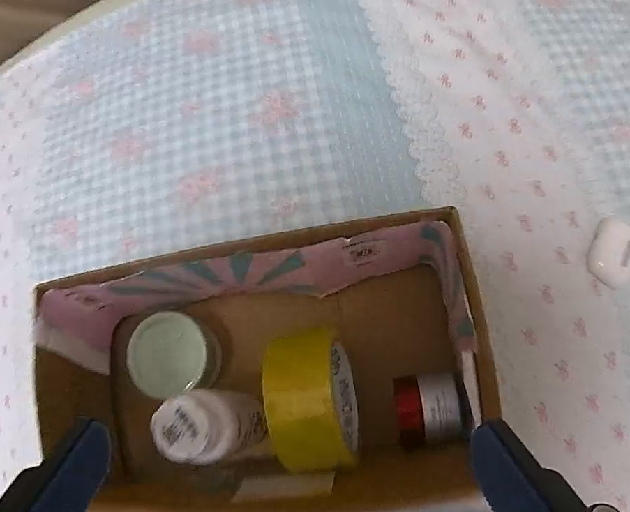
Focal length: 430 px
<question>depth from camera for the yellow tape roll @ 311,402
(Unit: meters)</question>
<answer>About 0.226 meters from the camera.</answer>
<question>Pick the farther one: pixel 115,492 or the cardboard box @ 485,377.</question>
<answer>That's pixel 115,492.</answer>
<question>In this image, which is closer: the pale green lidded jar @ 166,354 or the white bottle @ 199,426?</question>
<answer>That's the white bottle.</answer>
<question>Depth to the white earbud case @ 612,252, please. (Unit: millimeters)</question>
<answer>I'd estimate 276 millimeters.</answer>
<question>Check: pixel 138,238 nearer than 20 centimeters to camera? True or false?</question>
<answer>false</answer>
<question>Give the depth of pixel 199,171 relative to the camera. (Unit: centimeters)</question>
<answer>38.2 centimeters.</answer>
